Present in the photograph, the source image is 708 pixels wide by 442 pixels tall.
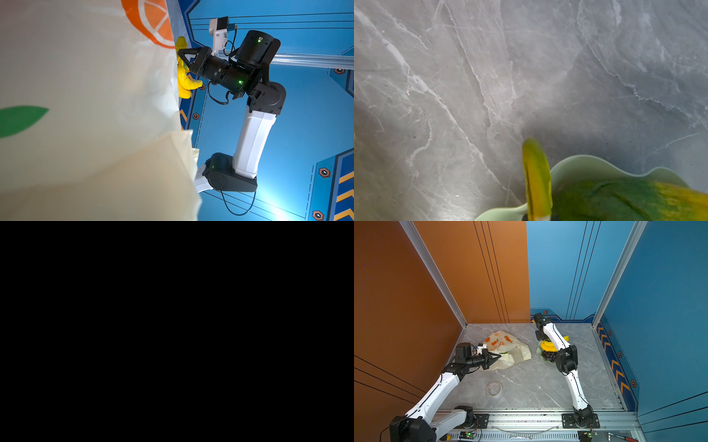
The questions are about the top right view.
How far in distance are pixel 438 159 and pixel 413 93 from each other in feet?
0.194

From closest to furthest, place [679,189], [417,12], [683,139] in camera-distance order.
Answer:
[679,189] < [417,12] < [683,139]

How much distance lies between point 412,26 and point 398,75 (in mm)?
41

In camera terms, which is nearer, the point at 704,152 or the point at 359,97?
the point at 359,97

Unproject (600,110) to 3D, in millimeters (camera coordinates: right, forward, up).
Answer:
(71, 185, 0)

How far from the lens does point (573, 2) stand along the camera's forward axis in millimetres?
177

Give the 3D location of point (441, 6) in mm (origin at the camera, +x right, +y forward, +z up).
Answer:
(-76, 171, 82)

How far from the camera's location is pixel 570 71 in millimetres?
181

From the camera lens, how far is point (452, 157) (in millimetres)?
180

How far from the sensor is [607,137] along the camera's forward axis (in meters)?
0.187

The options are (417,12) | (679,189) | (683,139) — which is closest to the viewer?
(679,189)

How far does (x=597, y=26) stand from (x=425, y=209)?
0.753 feet

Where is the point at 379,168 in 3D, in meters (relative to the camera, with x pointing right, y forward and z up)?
(-0.133, 0.177, -0.049)

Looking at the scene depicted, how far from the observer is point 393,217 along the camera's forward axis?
7.09 inches

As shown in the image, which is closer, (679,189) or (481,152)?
(679,189)

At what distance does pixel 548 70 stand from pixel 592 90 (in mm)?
48

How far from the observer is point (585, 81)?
182 millimetres

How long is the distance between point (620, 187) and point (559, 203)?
0.126ft

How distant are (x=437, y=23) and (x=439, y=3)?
16mm

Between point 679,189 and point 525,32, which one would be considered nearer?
point 679,189

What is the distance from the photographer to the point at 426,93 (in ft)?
0.574

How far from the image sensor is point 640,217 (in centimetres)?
9.3

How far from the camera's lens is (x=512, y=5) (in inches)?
6.87
